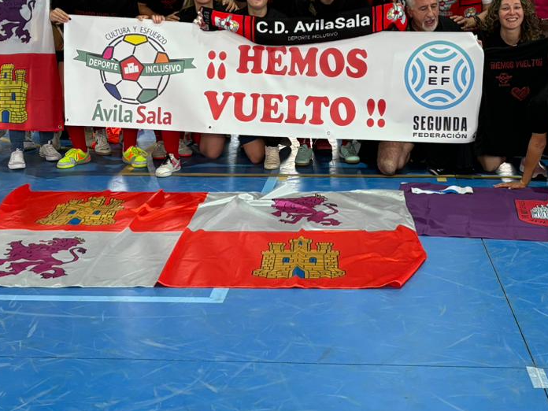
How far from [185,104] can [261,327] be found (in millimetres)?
2879

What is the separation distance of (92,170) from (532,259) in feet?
11.6

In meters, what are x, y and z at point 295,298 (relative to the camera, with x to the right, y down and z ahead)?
(0.11, 0.46, 4.27)

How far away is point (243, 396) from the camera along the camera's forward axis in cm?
337

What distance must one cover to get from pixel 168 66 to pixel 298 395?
142 inches

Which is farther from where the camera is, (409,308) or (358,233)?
(358,233)

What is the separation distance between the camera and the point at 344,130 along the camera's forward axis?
20.5 ft

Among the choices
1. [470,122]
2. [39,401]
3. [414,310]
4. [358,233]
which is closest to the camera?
[39,401]

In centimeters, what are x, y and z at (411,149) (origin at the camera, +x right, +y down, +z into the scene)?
(110, -45, 649)

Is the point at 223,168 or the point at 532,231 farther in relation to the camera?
the point at 223,168

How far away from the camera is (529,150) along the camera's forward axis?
5.54 metres

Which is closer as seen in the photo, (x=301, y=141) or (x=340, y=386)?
(x=340, y=386)

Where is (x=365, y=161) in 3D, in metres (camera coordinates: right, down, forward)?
(0.76, -0.37, 6.76)

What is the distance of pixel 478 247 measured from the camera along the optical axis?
484 cm

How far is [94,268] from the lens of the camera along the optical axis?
464 centimetres

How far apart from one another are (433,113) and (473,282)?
6.78ft

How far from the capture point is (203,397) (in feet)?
11.1

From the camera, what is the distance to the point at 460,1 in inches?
250

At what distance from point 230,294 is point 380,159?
2.38 metres

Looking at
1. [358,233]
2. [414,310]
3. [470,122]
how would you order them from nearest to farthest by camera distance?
[414,310], [358,233], [470,122]

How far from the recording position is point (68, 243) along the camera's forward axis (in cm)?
497

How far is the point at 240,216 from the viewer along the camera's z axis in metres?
5.32

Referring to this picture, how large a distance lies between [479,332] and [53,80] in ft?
13.8
